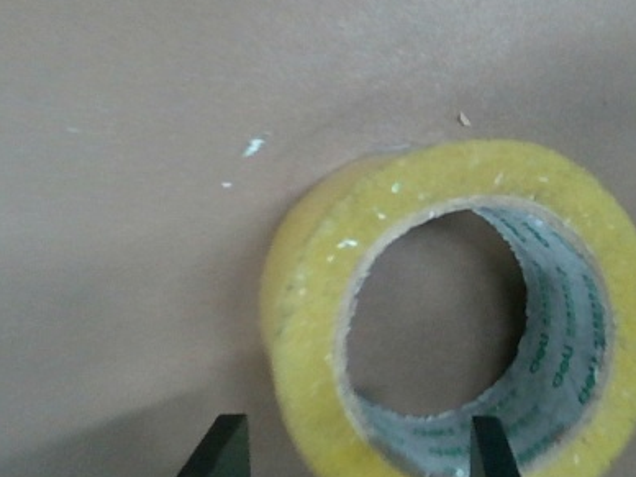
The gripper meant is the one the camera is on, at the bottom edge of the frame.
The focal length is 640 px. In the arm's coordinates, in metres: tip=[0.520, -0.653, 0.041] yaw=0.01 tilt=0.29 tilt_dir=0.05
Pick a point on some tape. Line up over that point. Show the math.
Tape: at (589, 258)
Spot straight below the gripper: (357, 471)
Gap right in the image ≈ 0.069 m
Gap up in the image ≈ 0.052 m
Image right, in the arm's axes = (cos(yaw), sin(yaw)) = (cos(0.01), sin(0.01)) = (1.000, 0.010)
Image up, in the arm's axes = (-sin(yaw), cos(yaw)) = (-0.010, 1.000)
Move = gap right · image right + gap up · image up = 0.069 · (1.000, 0.010) + 0.052 · (-0.010, 1.000) = (0.068, 0.053) m
Goal = tip + move = (0.520, -0.653) + (0.068, 0.053) = (0.588, -0.600) m
Distance to move = √(0.068² + 0.053²) = 0.086 m
Lined up before the move (within 0.02 m)? 0.086 ≥ 0.02, so no
